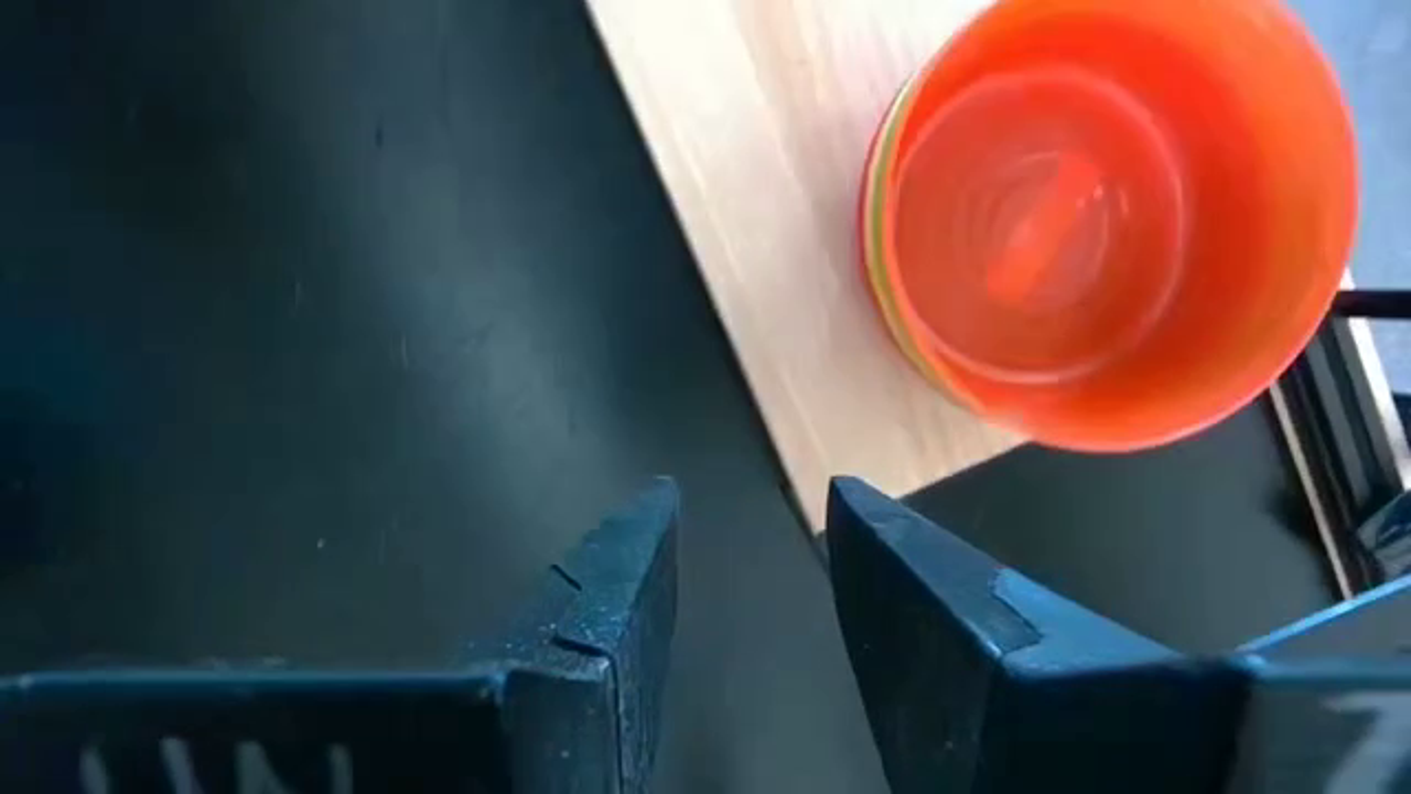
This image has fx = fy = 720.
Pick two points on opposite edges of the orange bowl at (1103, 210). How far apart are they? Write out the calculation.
True size ≈ 12.5 cm
Edges: (860, 226), (1354, 226)
Size in pixels = 1354 - 860 = 494 px
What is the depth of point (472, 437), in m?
0.291
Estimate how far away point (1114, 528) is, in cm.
31.0
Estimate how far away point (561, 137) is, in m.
0.281
